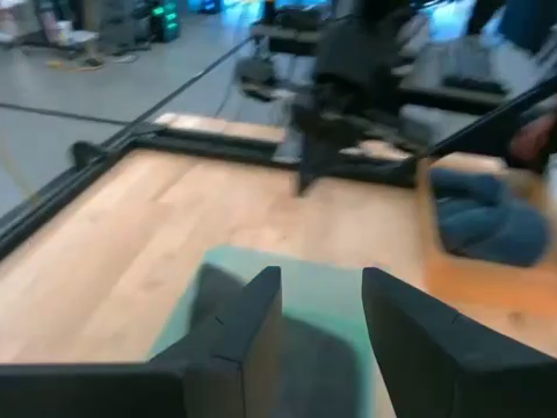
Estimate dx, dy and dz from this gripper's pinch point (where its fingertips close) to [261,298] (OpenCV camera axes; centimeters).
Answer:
(-1.5, 0.0, -2.6)

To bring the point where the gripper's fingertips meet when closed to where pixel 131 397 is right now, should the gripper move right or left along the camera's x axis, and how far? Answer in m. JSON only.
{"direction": "left", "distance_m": 0.025}

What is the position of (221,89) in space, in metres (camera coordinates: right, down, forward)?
(-0.541, -1.120, 3.553)

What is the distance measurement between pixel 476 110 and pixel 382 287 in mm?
985

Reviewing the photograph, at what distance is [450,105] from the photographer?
0.94 m

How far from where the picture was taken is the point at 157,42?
15.745ft

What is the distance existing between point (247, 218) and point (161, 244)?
131 mm

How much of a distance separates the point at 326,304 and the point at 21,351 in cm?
32.1

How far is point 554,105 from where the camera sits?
1.825ft

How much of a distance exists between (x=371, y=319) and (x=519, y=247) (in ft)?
1.58

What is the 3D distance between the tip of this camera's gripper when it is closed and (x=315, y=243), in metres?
0.43

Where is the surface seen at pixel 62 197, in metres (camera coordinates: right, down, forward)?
(-0.330, -0.017, 0.572)

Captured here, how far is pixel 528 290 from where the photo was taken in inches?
16.82

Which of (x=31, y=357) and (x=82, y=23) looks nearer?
(x=31, y=357)

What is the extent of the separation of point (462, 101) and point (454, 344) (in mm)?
1002

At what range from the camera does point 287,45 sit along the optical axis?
41.02 inches

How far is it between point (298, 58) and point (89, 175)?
0.67m

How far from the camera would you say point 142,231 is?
0.54m

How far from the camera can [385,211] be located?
60.6cm

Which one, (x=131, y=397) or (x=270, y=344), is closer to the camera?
(x=131, y=397)

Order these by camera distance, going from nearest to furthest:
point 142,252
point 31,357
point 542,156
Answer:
point 31,357 < point 142,252 < point 542,156

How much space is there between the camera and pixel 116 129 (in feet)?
9.12

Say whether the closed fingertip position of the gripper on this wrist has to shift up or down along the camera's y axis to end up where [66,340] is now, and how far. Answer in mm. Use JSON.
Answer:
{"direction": "down", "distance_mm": 117}

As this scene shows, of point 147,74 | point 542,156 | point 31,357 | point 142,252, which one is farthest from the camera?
point 147,74

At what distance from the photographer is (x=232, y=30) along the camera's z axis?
5273mm

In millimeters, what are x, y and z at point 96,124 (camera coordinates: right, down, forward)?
(-1364, -632, 2828)

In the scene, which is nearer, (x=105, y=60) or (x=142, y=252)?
(x=142, y=252)
